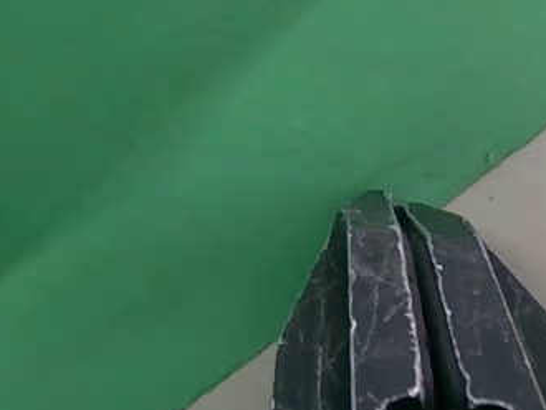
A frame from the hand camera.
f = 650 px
Find the distance between the spot at (475, 139) and the camera.
Estimated at 10.3 cm.
Find the distance between the spot at (462, 138) and the camera.
That's 10.4 cm.
Camera-to-spot at (50, 293) range?
12.0 cm or so.
Judging from the image, how far is the spot at (387, 14) from the spot at (475, 139)?
Around 2.6 cm.
Can you measure the spot at (50, 293) to the spot at (354, 103)?
About 6.3 cm apart.
Tell me how far it is between the spot at (462, 138) and the spot at (444, 37).
That's roughly 1.7 cm.
Looking at this photo, what's the depth of the spot at (444, 37)?
10.5 cm, roughly.
Estimate how far from the lens the spot at (387, 14) is.
Around 10.7 cm.
